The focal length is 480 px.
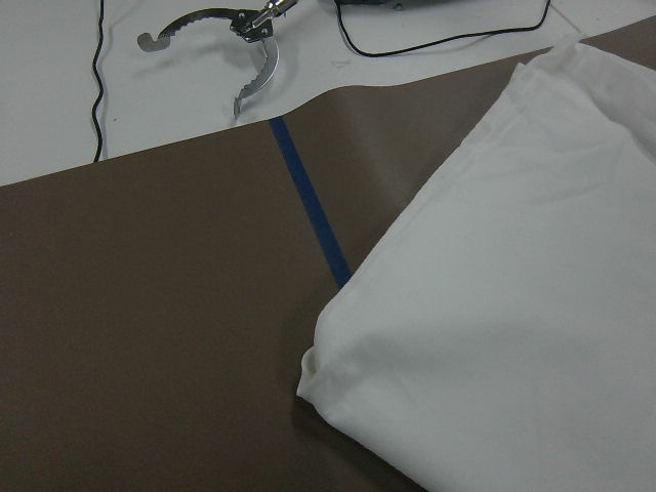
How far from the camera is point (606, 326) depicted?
0.826 feet

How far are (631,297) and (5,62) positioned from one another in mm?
661

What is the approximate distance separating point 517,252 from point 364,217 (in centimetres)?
9.2

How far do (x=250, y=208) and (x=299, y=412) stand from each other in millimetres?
130

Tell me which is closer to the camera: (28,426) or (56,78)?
(28,426)

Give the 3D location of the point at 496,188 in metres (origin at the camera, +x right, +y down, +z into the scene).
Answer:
(0.108, -0.039, 0.305)

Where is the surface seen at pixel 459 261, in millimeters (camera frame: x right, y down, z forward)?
(76, 8, 277)

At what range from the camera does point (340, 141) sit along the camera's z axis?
0.330 metres

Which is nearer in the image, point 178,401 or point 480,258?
point 178,401

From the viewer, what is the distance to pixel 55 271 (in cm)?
27.9

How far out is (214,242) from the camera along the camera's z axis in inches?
11.33

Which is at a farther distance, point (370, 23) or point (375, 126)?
point (370, 23)

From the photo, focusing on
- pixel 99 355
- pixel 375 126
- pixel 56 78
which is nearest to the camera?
pixel 99 355

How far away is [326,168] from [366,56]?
0.957 feet

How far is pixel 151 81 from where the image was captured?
0.529 meters

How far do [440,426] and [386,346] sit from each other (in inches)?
1.74

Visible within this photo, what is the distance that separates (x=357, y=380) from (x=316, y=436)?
3.3 centimetres

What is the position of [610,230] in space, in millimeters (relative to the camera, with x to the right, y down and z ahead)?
(168, -11, 285)

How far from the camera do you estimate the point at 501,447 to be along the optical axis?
0.221 meters

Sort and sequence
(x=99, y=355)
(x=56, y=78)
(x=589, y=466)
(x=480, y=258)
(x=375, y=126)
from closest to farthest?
(x=589, y=466)
(x=99, y=355)
(x=480, y=258)
(x=375, y=126)
(x=56, y=78)

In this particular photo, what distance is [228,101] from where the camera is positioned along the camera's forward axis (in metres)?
0.510

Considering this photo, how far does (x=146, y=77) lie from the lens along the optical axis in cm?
53.3

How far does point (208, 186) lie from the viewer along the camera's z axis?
31.2cm
